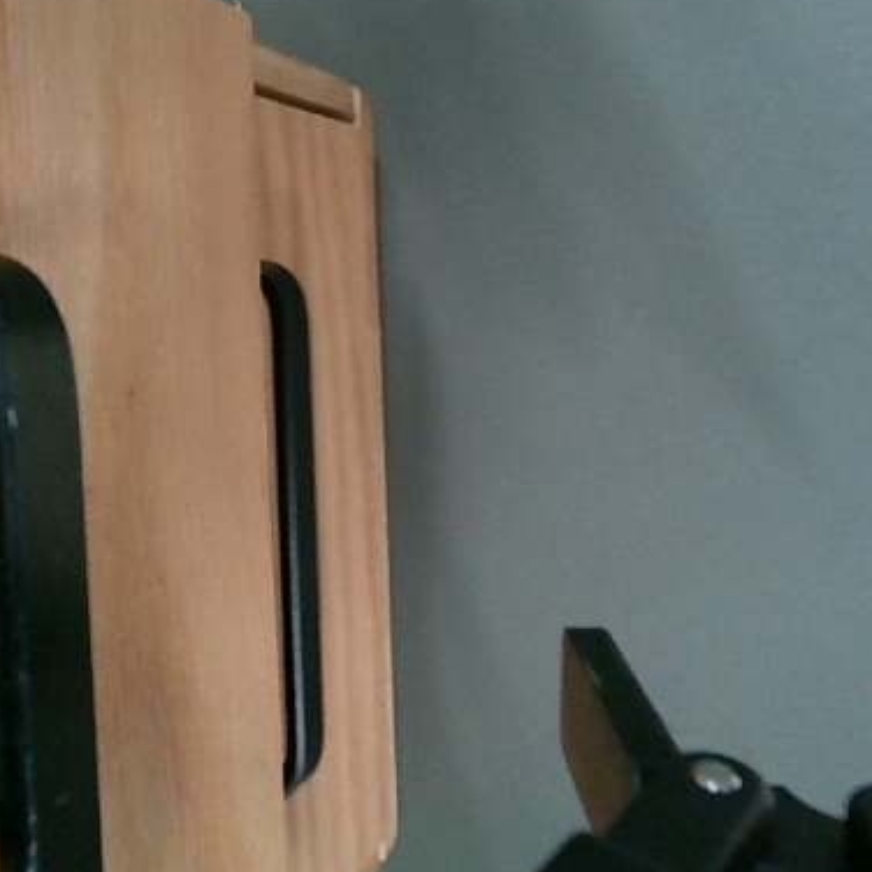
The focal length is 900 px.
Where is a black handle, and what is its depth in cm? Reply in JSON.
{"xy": [279, 288], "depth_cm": 29.2}
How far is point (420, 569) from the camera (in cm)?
40.0
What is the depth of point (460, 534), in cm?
39.0
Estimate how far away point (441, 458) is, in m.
0.392
